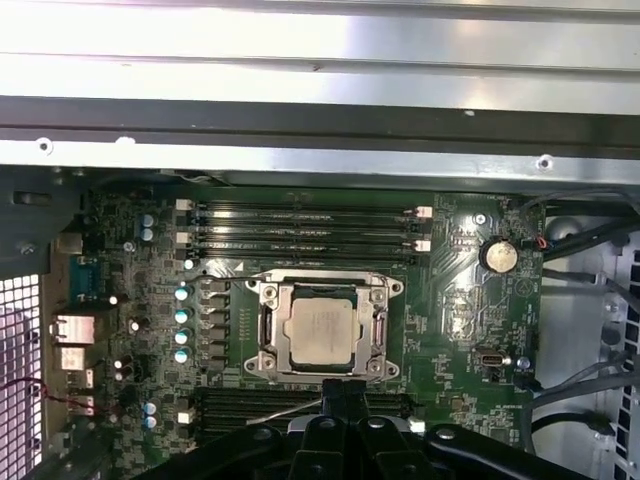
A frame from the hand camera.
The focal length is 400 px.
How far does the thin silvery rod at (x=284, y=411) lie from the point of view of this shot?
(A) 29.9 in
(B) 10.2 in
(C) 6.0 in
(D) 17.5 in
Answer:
(B)
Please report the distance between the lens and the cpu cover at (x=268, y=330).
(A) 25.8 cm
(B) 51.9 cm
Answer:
(A)
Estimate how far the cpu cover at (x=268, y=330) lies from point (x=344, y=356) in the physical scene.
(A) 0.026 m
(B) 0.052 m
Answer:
(B)
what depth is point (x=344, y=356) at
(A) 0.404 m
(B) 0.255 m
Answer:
(B)
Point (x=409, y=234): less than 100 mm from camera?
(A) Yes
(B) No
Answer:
(B)
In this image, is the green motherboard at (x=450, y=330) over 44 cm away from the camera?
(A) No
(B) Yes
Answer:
(A)
